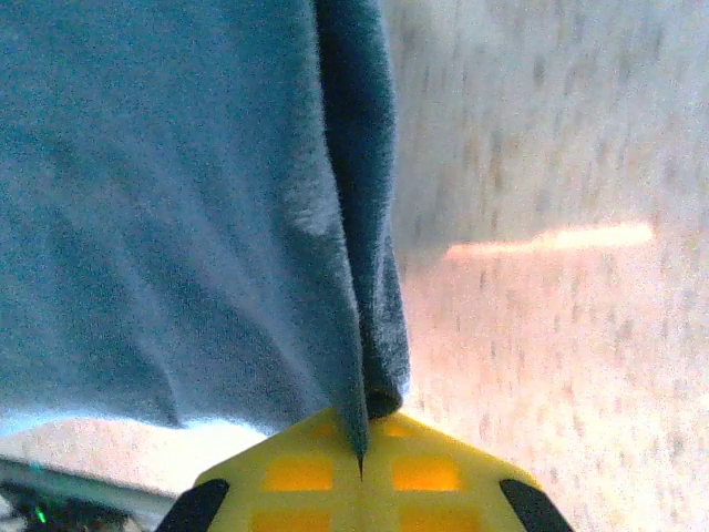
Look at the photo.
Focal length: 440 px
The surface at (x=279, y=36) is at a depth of 81 millimetres.
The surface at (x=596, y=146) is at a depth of 88 millimetres.
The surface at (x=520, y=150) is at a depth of 93 millimetres.
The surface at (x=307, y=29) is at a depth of 80 millimetres.
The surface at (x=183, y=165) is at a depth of 106 millimetres.
